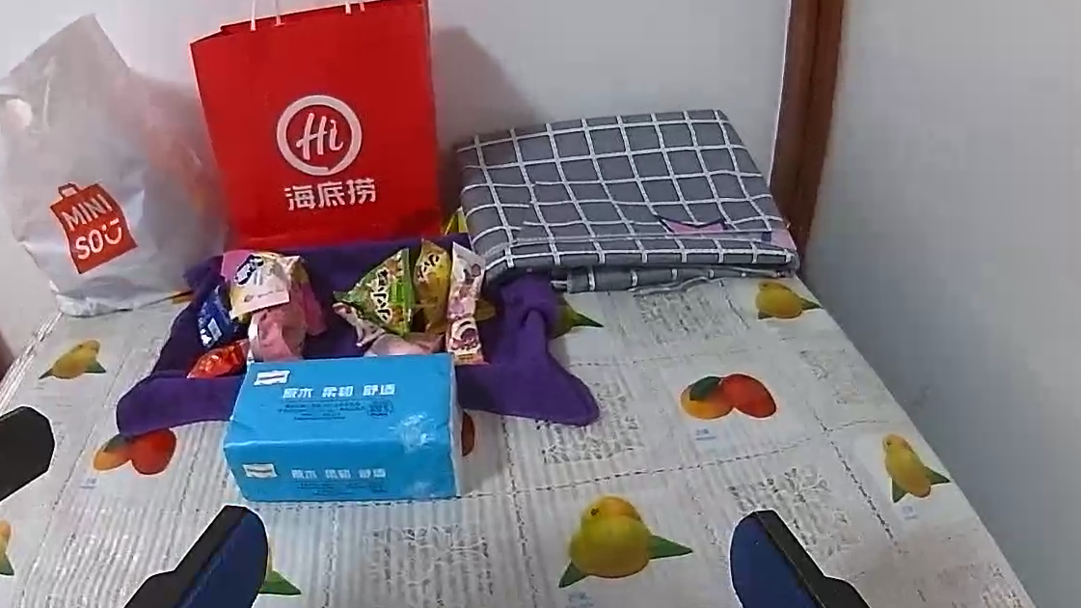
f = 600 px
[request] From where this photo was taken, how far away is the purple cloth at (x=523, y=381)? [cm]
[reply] 43.8 cm
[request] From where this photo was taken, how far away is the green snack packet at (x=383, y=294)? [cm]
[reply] 47.7 cm
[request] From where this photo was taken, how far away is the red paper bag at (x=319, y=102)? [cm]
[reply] 50.7 cm
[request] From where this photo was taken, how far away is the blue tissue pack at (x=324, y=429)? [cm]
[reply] 36.0 cm
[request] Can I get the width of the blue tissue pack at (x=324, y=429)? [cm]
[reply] 9.8 cm
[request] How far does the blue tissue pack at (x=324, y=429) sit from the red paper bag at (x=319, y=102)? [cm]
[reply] 32.3 cm
